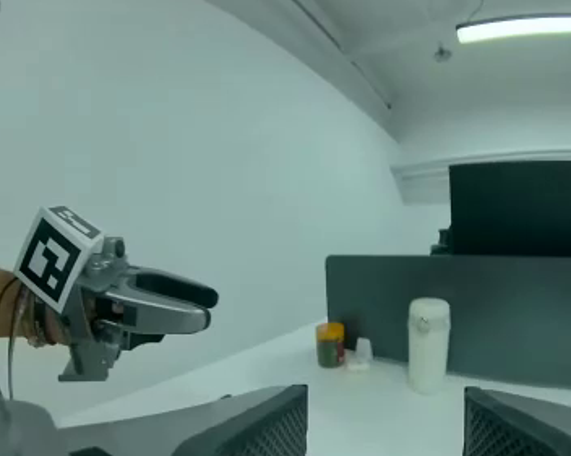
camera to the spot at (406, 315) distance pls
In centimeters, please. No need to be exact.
around 41 cm
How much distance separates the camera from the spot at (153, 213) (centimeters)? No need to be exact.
around 107 cm
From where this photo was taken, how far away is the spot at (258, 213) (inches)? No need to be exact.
around 57 in
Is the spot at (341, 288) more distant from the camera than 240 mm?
yes
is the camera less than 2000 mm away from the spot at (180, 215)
yes
